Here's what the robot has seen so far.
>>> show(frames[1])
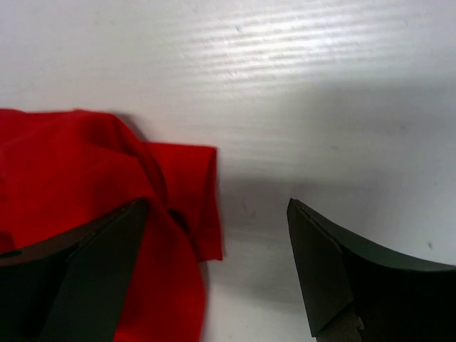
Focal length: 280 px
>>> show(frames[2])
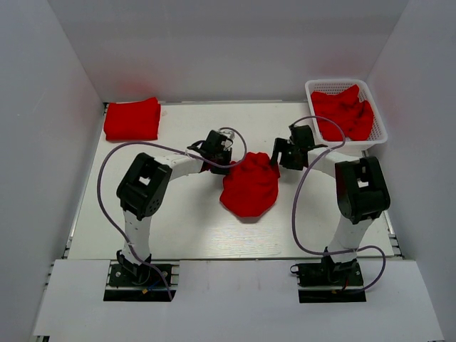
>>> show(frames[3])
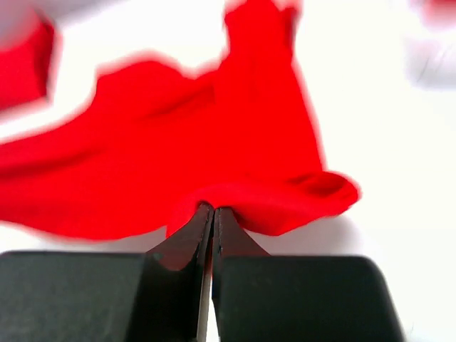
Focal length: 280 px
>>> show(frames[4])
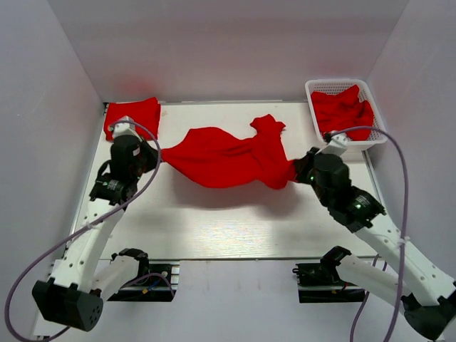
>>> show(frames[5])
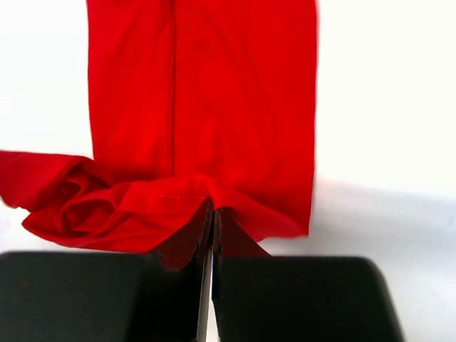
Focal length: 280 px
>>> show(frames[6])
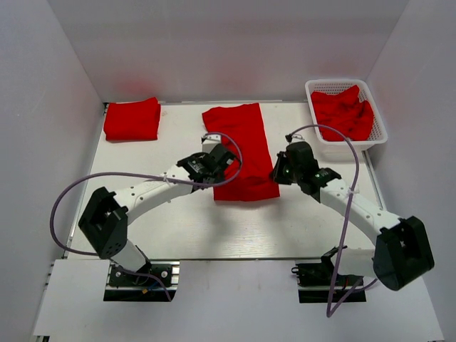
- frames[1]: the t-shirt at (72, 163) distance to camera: 12.7 centimeters
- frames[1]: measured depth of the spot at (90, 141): 13.6 centimeters
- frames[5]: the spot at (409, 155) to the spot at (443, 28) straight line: 9.0 centimeters
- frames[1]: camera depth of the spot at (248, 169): 15.3 centimeters
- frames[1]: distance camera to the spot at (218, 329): 19.5 centimeters
